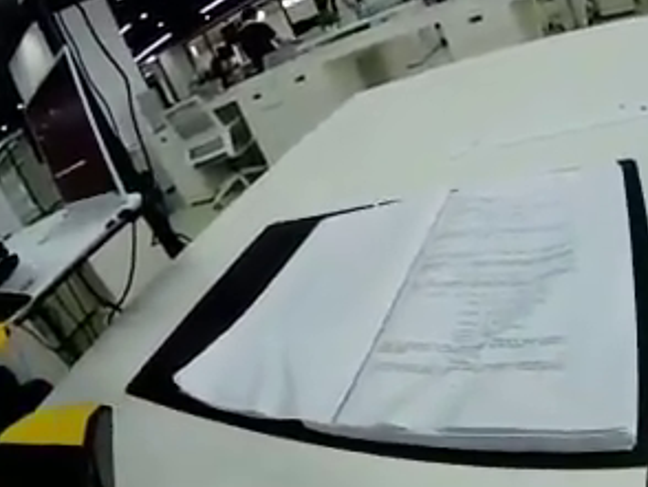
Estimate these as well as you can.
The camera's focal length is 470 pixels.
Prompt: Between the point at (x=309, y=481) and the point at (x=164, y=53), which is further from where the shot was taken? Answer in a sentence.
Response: Of the point at (x=164, y=53) and the point at (x=309, y=481), the camera is farther from the point at (x=164, y=53).

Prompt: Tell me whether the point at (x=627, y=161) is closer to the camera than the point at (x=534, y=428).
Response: no

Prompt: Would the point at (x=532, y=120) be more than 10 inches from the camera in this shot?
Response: yes

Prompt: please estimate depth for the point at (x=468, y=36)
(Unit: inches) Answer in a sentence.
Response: The point at (x=468, y=36) lies at roughly 86.0 inches from the camera.

